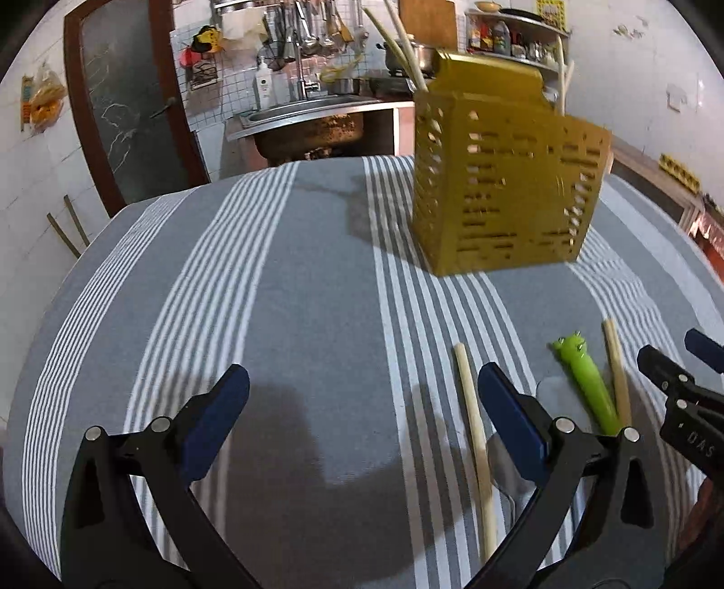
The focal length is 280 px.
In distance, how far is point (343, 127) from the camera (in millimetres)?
940

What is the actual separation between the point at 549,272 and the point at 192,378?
0.925 ft

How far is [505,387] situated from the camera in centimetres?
8.7

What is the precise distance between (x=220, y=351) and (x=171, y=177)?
1.490 metres

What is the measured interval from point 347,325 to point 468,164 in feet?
0.412

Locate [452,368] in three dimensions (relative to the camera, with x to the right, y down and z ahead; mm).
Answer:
(53, 46, 152)

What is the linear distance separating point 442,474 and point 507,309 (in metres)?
0.118

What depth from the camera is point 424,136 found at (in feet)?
0.576

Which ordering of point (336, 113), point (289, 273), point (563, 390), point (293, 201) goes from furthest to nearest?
point (336, 113), point (293, 201), point (289, 273), point (563, 390)

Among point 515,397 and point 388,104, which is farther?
point 388,104

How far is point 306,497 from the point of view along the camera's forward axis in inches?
4.14

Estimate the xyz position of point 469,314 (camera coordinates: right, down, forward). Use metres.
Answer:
(0.072, 0.017, 0.177)

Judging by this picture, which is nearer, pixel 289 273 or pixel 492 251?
pixel 492 251

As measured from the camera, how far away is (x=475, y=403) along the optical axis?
0.134 m

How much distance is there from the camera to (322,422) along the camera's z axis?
0.439ft

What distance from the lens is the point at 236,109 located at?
108.5 centimetres

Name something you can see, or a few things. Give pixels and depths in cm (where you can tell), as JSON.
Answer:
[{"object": "single chopstick", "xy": [473, 435], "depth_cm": 12.1}, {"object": "dark door", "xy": [127, 104]}, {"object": "yellow slotted utensil holder", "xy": [507, 181], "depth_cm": 15.6}, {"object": "sink", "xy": [308, 113], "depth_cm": 78.5}, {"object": "grey-and-white striped cloth", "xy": [290, 290], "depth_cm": 20.1}, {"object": "green frog-handled utensil", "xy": [586, 385], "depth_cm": 12.1}]

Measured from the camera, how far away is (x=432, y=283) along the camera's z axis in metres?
0.199
